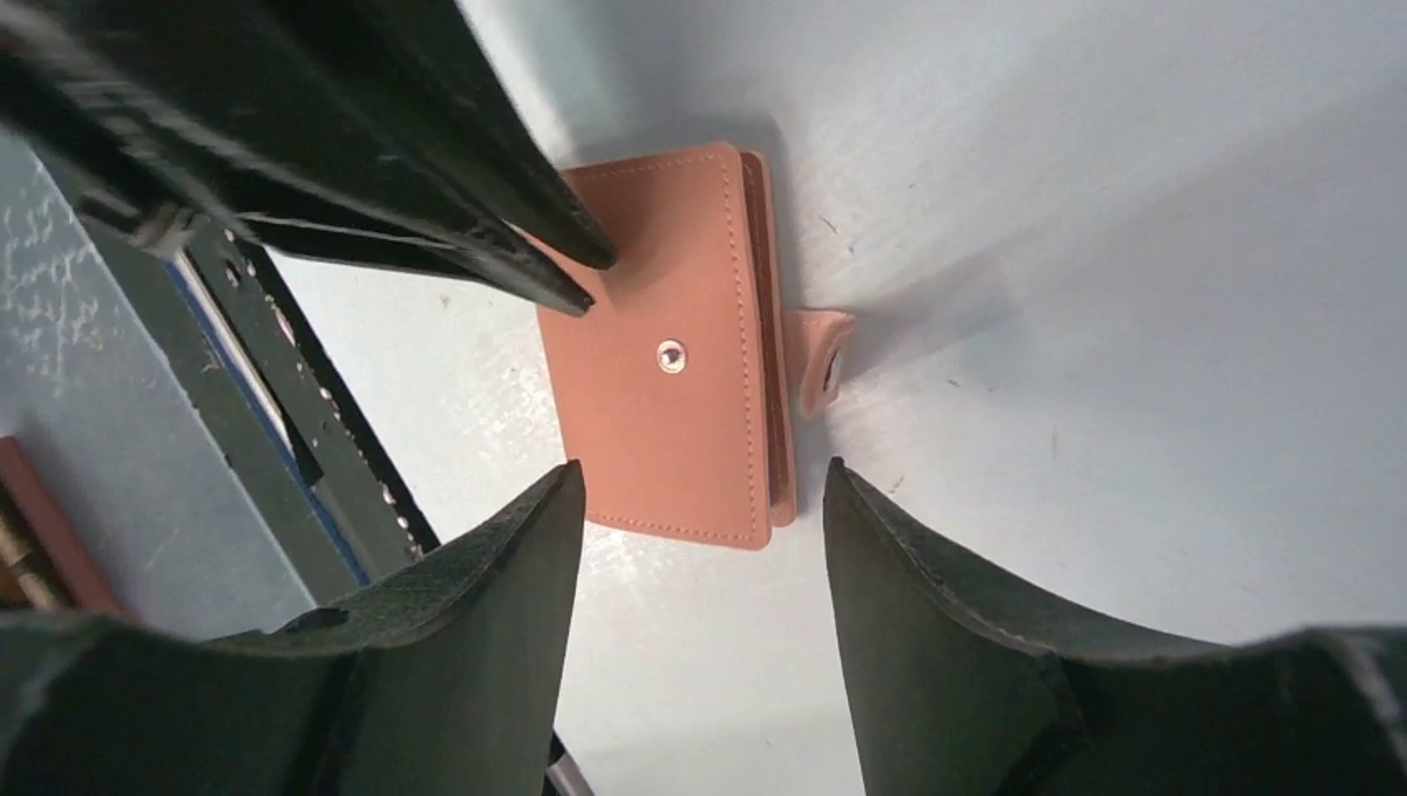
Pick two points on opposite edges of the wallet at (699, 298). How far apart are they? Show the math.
Actual span ≈ 10.9 cm
Edges: (653, 535), (729, 146)
Apparent span = √((729 − 653)² + (535 − 146)²) = 396 px
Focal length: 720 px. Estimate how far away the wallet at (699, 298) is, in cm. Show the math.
Distance = focal length × actual span / apparent span = 720 × 10.9 / 396 = 19.8 cm
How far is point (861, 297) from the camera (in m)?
0.177
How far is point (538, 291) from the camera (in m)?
0.175
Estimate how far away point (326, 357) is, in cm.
31.1
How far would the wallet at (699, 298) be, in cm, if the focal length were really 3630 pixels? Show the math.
Distance = focal length × actual span / apparent span = 3630 × 10.9 / 396 = 99.9 cm
